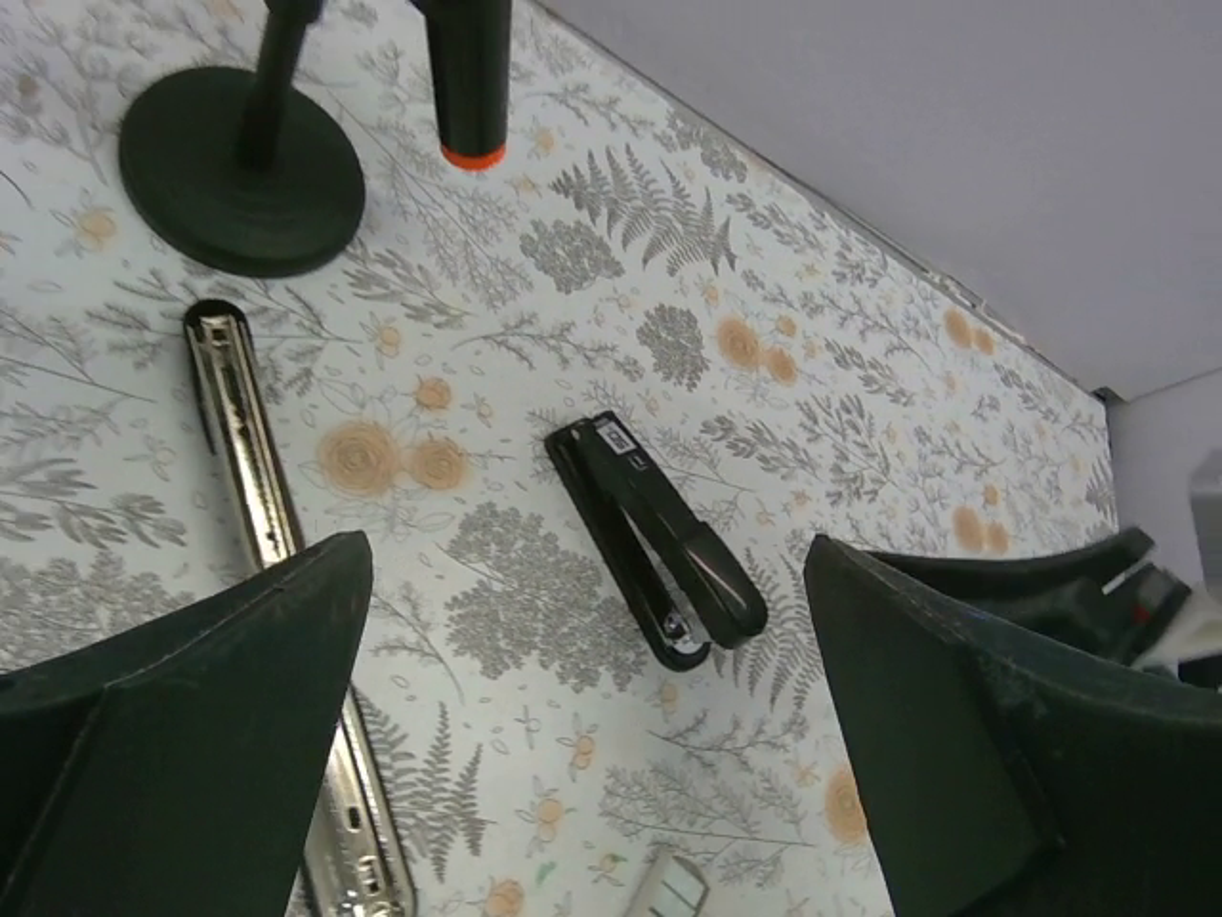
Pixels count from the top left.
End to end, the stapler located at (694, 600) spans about 14 centimeters.
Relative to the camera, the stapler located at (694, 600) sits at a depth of 38 centimeters.
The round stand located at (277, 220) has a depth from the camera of 37 centimeters.
